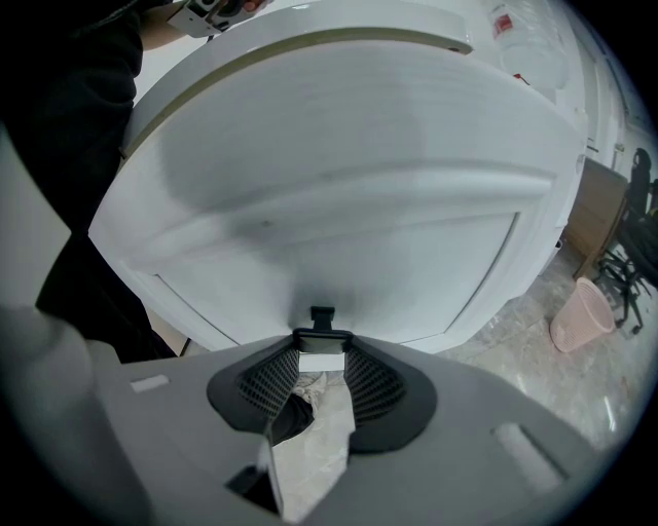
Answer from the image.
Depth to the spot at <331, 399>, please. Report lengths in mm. approximately 417 mm
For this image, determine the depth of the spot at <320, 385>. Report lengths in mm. approximately 457 mm
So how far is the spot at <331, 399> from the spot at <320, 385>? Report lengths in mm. approximately 61 mm
